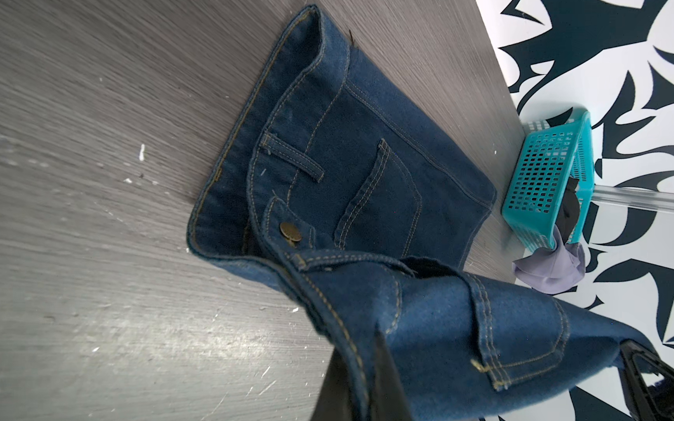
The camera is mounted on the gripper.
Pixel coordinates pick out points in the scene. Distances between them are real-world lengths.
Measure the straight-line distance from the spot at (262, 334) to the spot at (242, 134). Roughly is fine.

17 centimeters

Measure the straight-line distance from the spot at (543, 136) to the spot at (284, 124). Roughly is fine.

59 centimeters

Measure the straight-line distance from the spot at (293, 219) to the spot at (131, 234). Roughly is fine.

11 centimeters

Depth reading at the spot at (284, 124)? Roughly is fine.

21 centimeters

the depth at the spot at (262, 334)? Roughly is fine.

25 centimeters

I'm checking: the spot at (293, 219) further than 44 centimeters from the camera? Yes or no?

no

